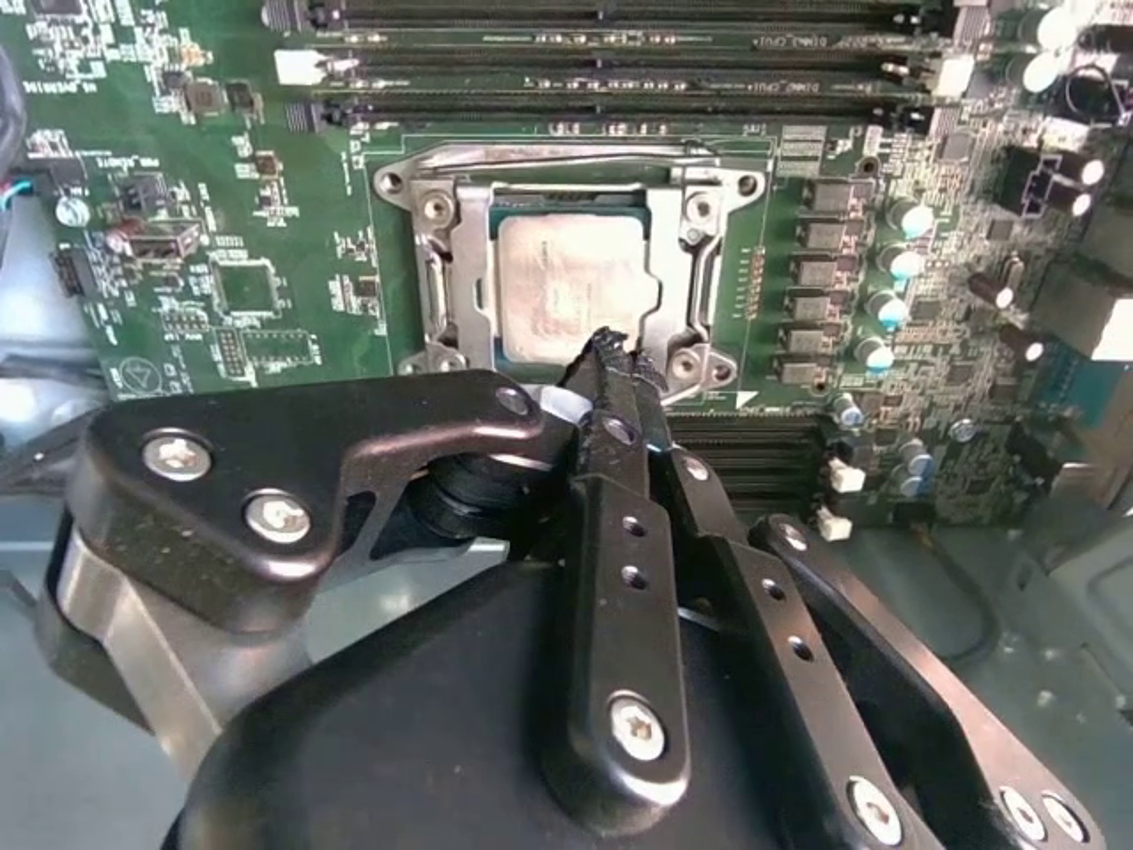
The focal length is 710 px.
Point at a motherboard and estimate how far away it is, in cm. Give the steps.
Pixel: (836, 204)
Opposite edges: (57, 269), (1112, 269)
Span in pixels = 1112 - 57 = 1055 px
Actual span: about 28.5 cm
Depth = focal length * actual span / span in pixels = 710 * 28.5 / 1055 = 19.2 cm
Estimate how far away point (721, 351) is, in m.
0.212
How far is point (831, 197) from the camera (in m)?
0.182
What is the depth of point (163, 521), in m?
0.063
